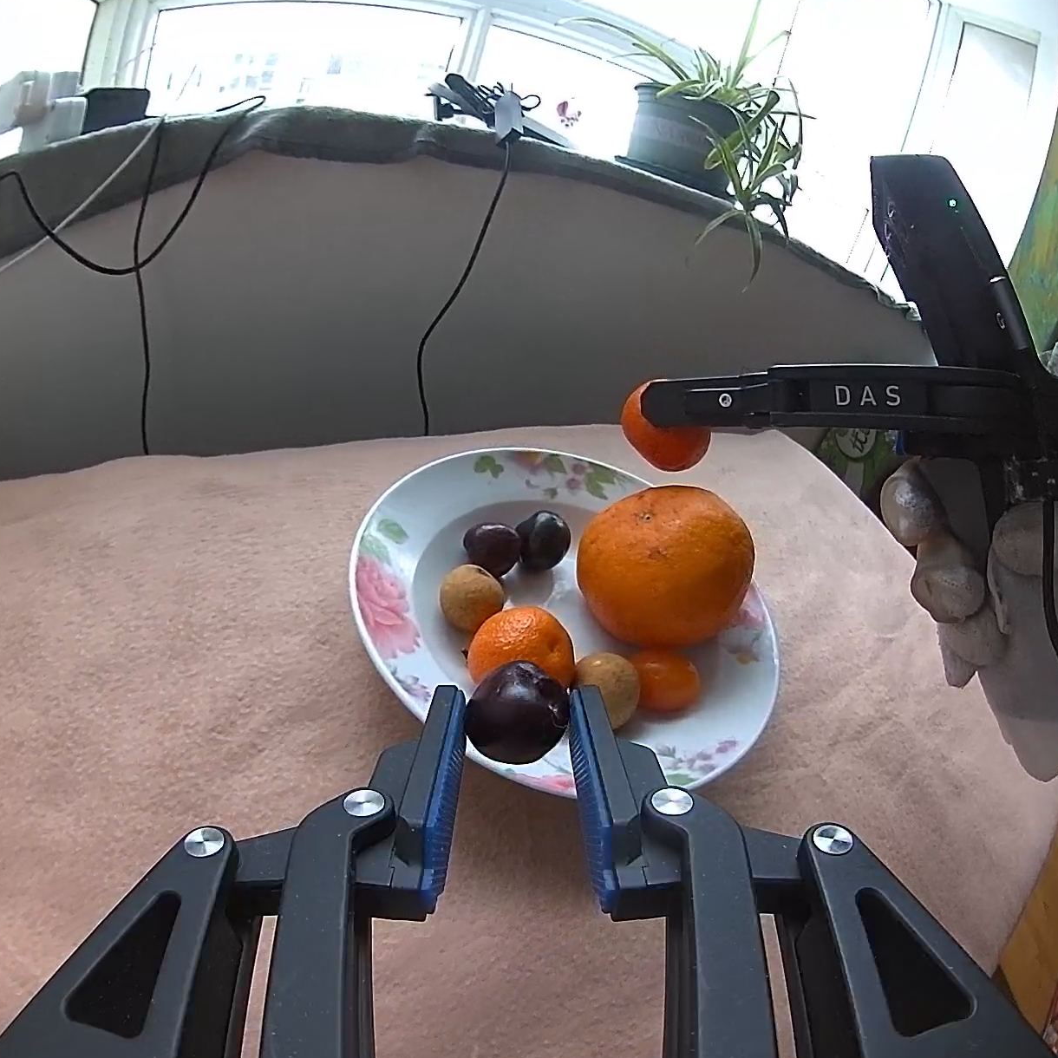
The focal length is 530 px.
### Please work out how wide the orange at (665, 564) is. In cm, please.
7.2

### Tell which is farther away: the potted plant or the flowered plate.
potted plant

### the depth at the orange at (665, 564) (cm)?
19.0

